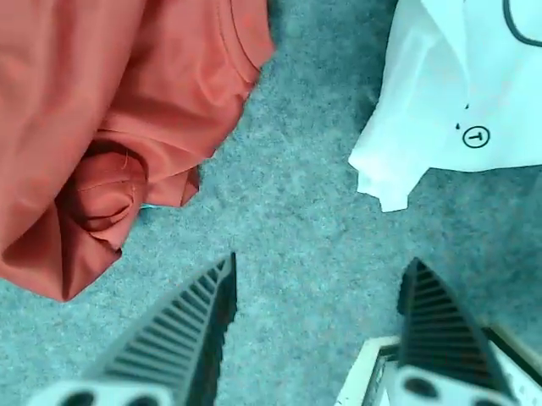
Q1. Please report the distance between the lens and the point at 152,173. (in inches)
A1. 6.8 inches.

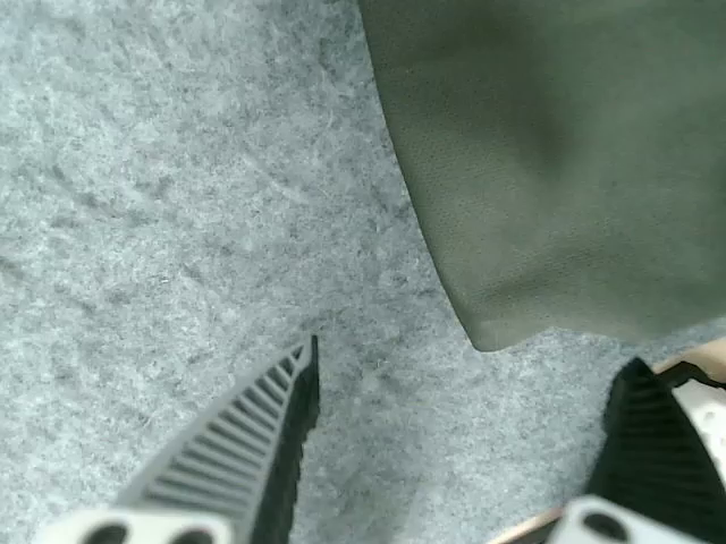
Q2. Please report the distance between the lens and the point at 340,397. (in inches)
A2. 8.6 inches.

